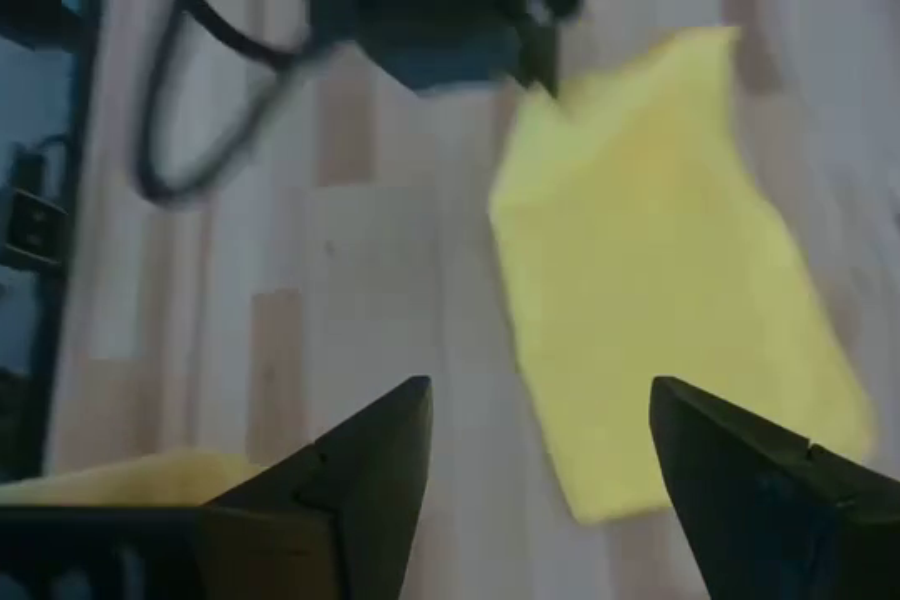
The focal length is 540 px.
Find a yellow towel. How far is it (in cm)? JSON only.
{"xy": [660, 289], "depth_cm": 34.8}
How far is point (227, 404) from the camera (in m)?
0.356
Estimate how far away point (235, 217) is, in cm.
39.2
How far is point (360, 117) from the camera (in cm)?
40.4
